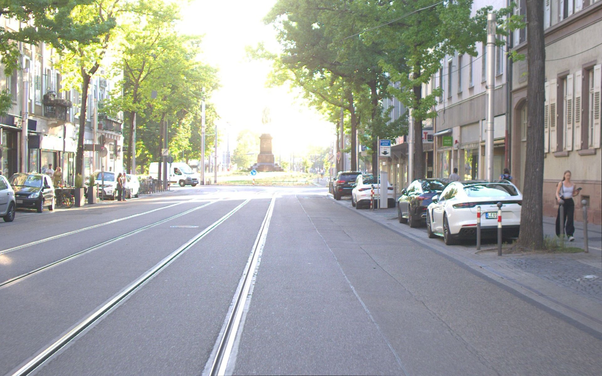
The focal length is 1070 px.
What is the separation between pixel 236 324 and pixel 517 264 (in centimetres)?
850

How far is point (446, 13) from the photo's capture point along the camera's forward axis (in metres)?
37.8

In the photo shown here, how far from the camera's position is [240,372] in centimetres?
812

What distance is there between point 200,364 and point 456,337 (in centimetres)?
277

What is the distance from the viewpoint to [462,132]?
2202 inches

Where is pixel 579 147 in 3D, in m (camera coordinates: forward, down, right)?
(32.99, -1.13, 8.63)

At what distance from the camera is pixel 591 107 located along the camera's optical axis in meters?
31.9

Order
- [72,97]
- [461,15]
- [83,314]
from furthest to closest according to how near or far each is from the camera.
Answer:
[72,97] → [461,15] → [83,314]

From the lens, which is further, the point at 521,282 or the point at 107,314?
the point at 521,282

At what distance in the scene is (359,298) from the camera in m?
12.9

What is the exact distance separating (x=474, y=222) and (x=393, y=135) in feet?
105

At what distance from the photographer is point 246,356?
8882 mm

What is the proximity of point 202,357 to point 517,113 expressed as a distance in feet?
114

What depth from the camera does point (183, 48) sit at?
2912 inches

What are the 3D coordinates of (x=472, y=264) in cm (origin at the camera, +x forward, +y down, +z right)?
(1858, 138, 301)

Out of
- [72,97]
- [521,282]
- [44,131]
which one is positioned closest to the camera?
[521,282]

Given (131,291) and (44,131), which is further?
(44,131)

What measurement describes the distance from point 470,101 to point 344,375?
1832 inches

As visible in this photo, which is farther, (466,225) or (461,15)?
(461,15)

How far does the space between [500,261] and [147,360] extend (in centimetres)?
1110

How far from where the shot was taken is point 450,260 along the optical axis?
1922 centimetres

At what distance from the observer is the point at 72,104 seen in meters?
66.2

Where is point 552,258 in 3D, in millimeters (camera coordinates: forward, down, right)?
(19010, 1299, 4491)
